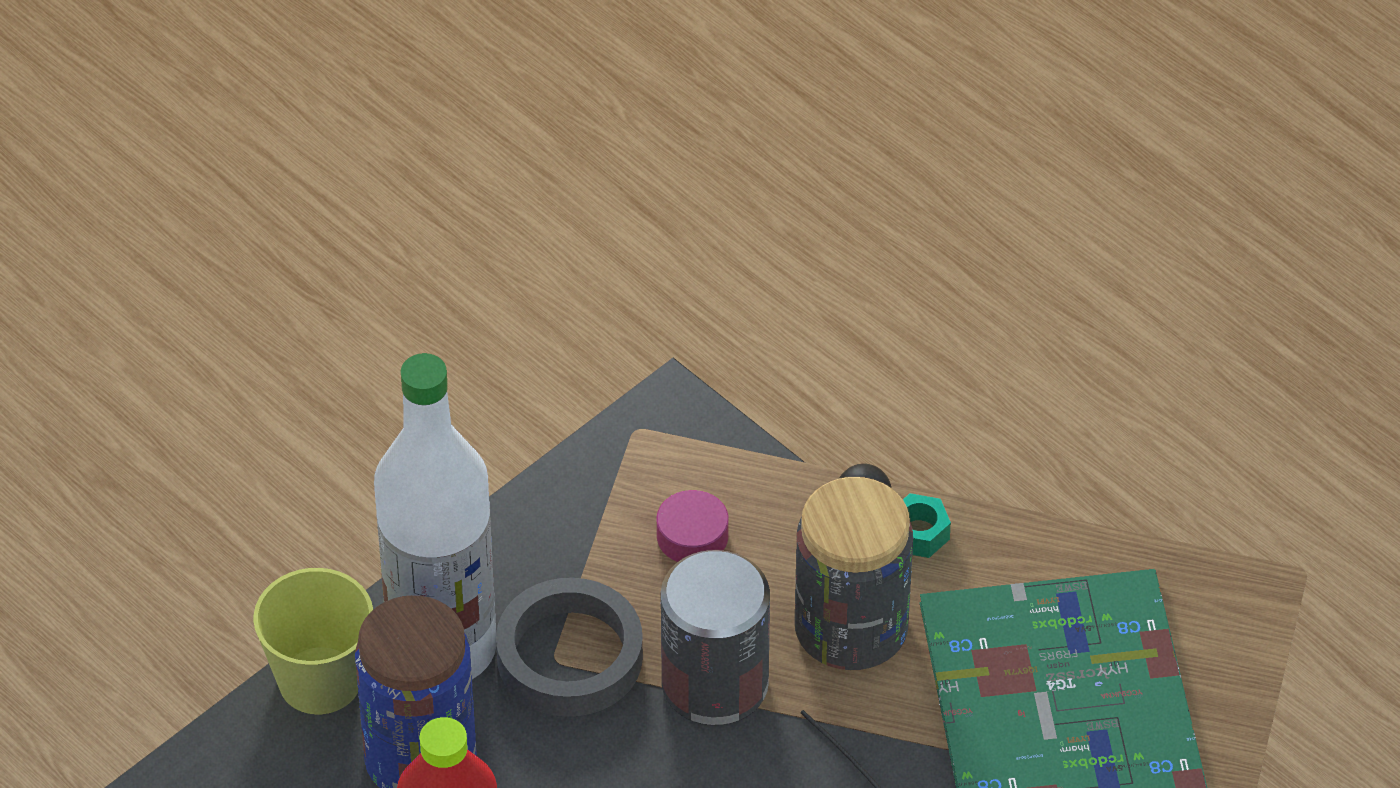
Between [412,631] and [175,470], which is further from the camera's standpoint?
[175,470]

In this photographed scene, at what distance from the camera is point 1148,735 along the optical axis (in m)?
3.437

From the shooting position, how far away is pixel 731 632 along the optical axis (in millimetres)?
3371

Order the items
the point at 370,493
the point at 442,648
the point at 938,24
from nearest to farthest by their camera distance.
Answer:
the point at 442,648
the point at 370,493
the point at 938,24

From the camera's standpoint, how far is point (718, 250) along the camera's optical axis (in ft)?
15.796

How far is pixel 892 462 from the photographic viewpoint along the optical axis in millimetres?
4654

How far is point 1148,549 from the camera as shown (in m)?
3.550

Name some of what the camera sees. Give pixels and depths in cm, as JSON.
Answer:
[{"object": "jar", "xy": [410, 681], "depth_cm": 330.6}]

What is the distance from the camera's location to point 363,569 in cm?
457.6

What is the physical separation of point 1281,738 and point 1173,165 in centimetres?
67.9

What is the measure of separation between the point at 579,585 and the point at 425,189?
141.5cm

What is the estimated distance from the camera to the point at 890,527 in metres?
3.401

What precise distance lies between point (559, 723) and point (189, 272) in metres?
1.437

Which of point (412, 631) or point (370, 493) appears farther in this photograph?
point (370, 493)

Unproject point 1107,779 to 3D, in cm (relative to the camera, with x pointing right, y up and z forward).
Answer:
(27.7, -26.2, 341.4)

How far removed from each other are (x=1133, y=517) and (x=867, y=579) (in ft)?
4.098

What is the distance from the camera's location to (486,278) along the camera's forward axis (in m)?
4.793

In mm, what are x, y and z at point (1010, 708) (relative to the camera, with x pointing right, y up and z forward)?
(213, -216, 3451)
